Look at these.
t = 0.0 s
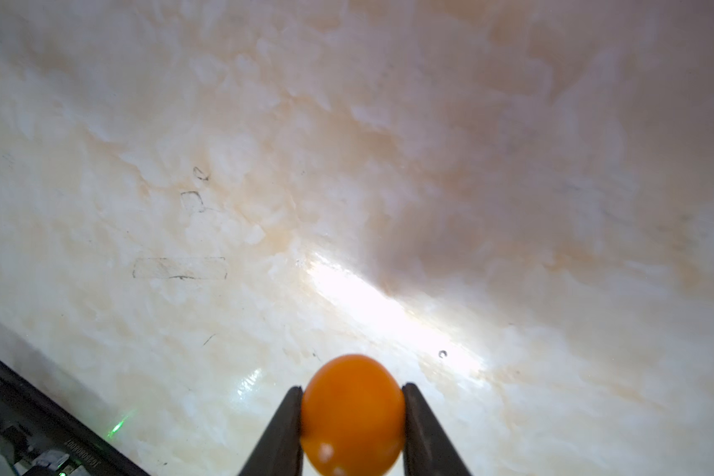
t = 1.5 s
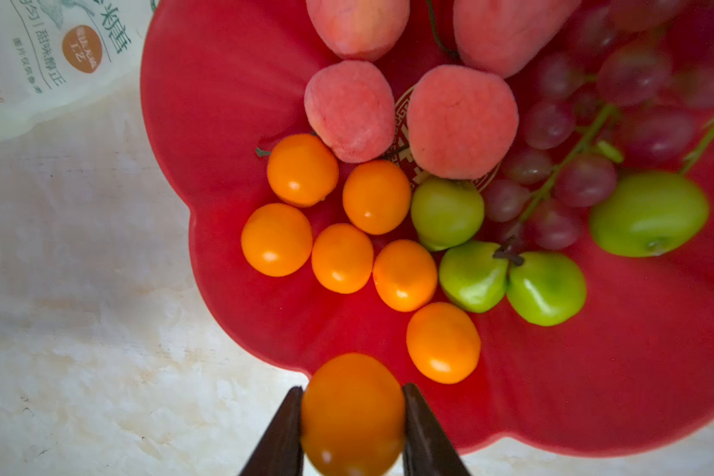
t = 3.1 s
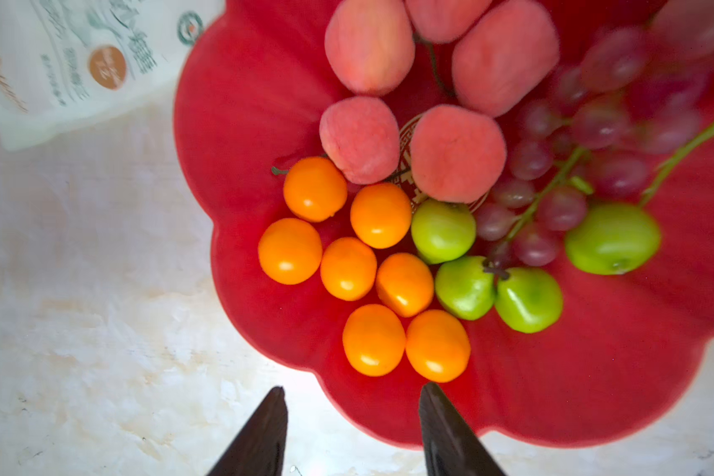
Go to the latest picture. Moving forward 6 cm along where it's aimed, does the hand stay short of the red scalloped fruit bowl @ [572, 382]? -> nope
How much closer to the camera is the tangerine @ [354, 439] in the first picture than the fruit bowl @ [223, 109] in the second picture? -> 5.8 cm
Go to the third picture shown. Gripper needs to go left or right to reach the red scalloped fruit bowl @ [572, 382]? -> right
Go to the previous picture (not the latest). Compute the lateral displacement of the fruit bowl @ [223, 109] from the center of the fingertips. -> left 6.0 cm
